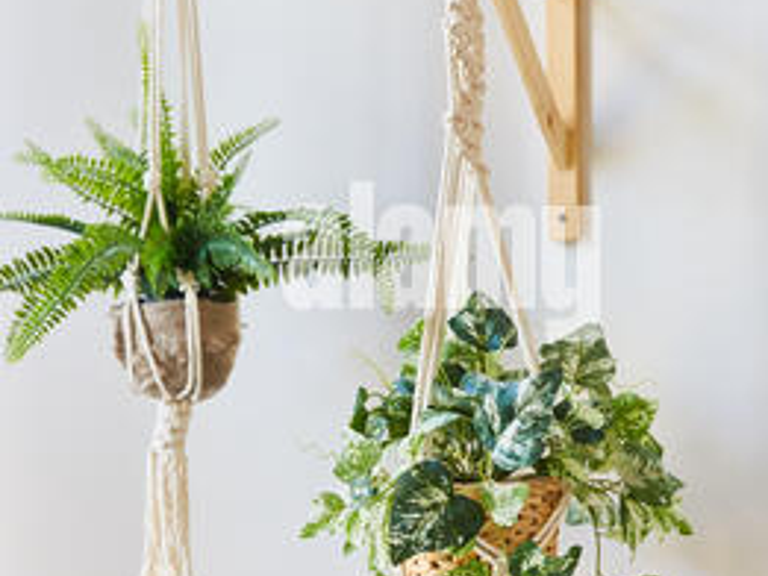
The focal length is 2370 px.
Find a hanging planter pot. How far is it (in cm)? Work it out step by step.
Location: (175, 345)
Opposite edges: (113, 348), (239, 342)
Apparent size = sqrt((239 - 113)**2 + (348 - 342)**2) = 126 px
Real size ~ 13.1 cm
Depth = focal length * real size / apparent size = 2370 * 13.1 / 126 = 246.4 cm
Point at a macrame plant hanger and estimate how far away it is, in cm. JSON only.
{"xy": [457, 260], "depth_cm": 237.5}
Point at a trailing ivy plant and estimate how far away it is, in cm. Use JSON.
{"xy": [501, 468], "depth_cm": 225.8}
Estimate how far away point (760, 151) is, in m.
2.504
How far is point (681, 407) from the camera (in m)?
2.534
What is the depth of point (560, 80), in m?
2.593
